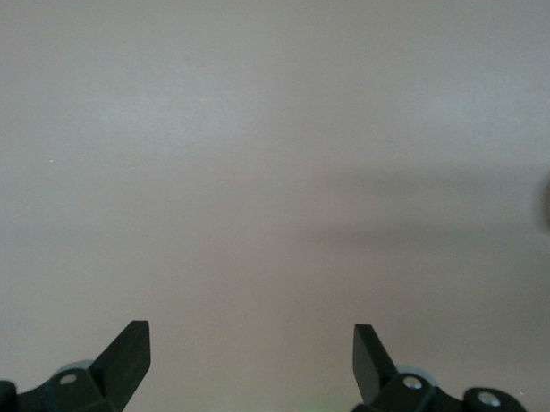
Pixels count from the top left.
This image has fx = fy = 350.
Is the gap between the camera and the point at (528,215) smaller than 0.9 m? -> yes
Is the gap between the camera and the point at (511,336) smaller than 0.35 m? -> no
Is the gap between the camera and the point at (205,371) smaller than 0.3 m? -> no
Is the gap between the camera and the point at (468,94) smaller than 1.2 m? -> yes
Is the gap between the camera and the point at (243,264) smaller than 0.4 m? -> no
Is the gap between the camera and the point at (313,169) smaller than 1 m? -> yes
